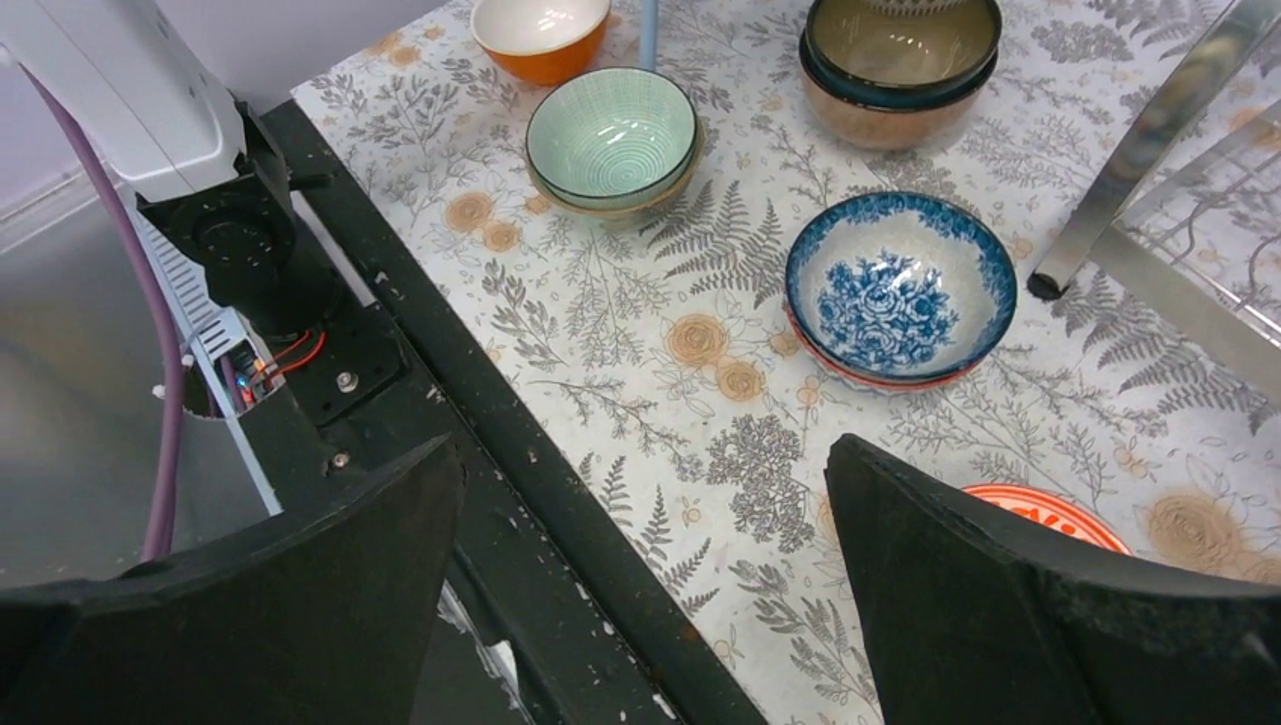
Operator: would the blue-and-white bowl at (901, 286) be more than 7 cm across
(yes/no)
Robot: yes
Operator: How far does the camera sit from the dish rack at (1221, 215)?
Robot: ~43 cm
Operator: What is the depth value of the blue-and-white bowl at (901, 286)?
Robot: ~40 cm
